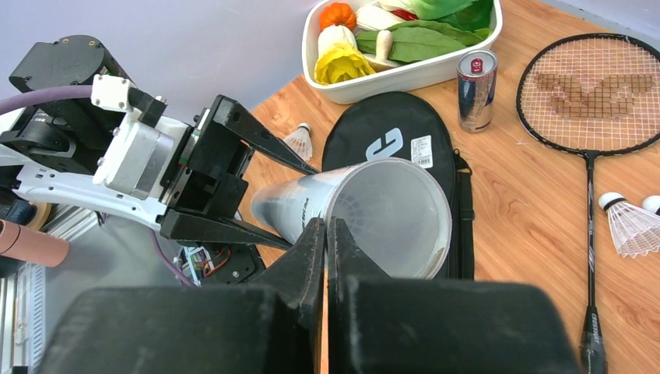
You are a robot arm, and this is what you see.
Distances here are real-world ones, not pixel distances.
[request] Between point <29, 152> and point <43, 328>, what's the distance? No need to be exact.
[reply] Looks like 0.58m.
[request] Tell which is farther away: point <310, 202> or point <29, 152>.
[reply] It's point <29, 152>.
[request] Distance from point <518, 135> to point <62, 18>? No need to be exact.
[reply] I'd say 0.75m.
[request] distance point <544, 322> and point <310, 202>
No need to be exact.
[reply] They're about 0.14m apart.
[request] how far away is point <62, 18> from the camera in this shot
No need to be exact.
[reply] It's about 0.53m away.
